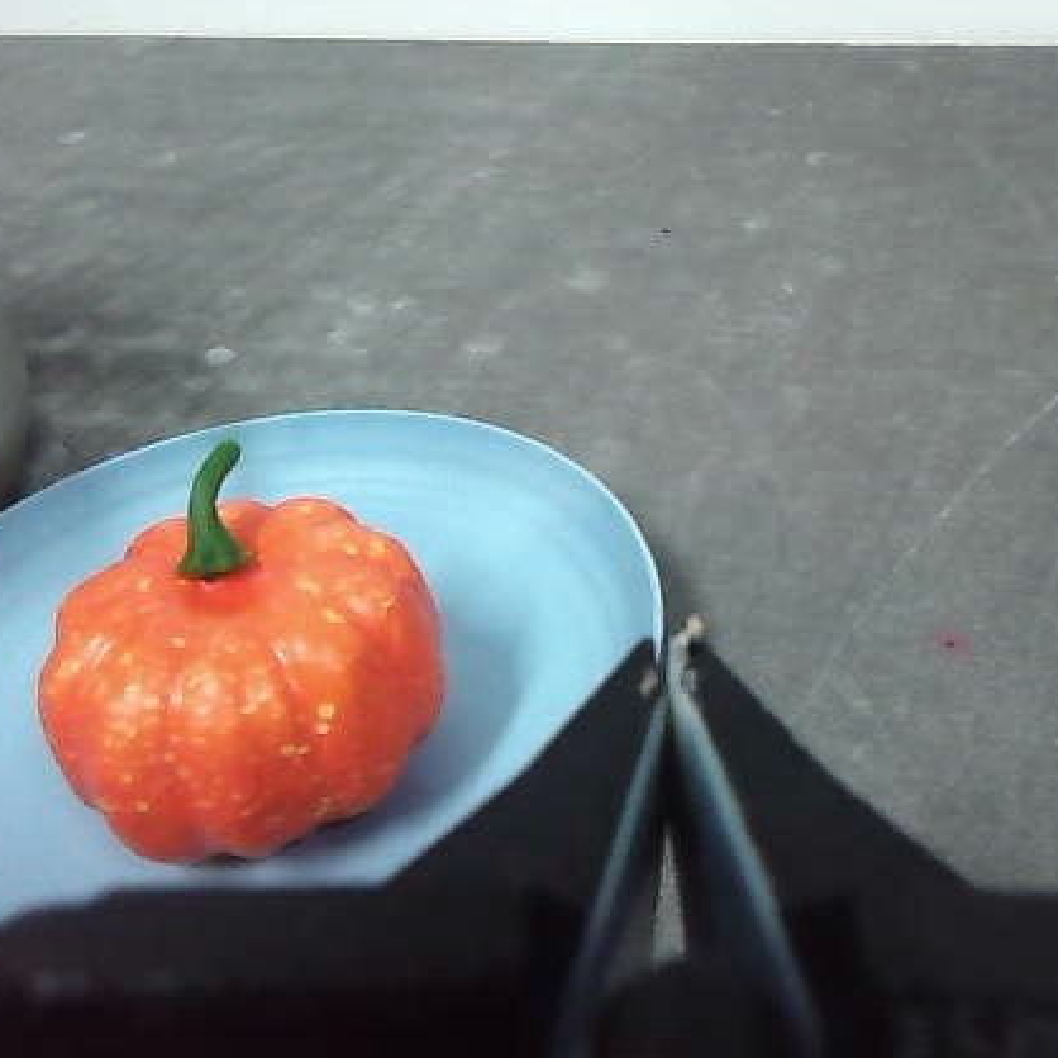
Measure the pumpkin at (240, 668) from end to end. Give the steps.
Real span ≈ 7.7 cm
Opposite edges: (172, 520), (313, 828)
Span in the image = √((313 − 172)² + (828 − 520)²) = 339 px
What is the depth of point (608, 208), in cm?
53.5
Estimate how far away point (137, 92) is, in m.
0.715
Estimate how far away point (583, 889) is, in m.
0.077
